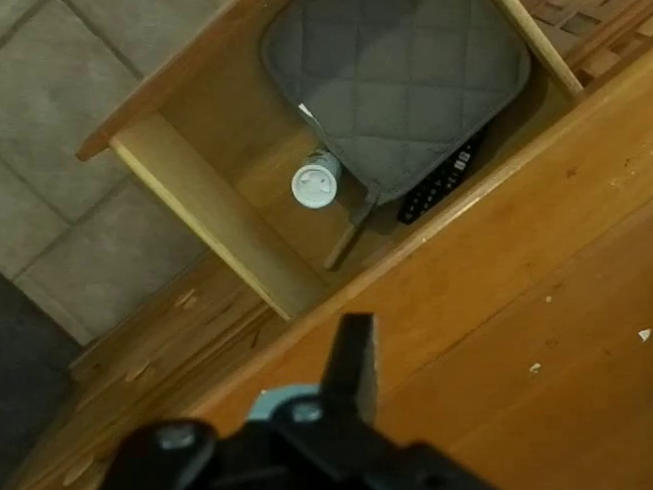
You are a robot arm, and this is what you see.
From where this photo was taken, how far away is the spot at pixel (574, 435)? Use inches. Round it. 22in
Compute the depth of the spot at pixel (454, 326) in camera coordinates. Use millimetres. 532mm
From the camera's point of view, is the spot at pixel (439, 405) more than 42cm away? yes
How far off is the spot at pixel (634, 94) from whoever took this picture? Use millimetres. 462mm
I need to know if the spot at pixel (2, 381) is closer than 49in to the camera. no
